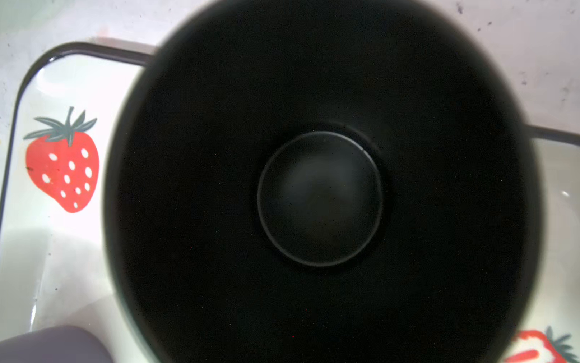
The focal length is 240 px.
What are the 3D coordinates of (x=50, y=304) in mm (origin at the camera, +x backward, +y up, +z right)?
(-169, -80, -167)

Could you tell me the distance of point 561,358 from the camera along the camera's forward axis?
4.34 inches

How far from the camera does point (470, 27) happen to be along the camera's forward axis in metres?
0.135

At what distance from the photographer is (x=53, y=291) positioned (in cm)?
16.9

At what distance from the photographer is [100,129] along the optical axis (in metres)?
0.169

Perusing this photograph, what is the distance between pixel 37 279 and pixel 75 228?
0.045m

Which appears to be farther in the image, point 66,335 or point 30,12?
point 30,12

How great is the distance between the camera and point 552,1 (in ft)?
0.421

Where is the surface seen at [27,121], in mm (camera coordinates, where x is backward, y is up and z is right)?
(-166, 36, -168)

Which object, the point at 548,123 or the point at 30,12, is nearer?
the point at 548,123

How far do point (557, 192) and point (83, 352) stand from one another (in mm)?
281

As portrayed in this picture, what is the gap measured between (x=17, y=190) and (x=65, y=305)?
0.257 ft

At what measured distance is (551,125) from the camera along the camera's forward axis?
124 mm

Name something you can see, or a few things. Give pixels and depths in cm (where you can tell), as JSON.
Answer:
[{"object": "tray", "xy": [55, 253], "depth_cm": 17.1}, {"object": "black mug", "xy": [319, 198]}]

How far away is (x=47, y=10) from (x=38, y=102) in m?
0.067

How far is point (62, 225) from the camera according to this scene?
17.1 centimetres

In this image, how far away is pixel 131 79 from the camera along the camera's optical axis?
157 millimetres

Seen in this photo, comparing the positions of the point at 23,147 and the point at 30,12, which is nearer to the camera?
the point at 23,147
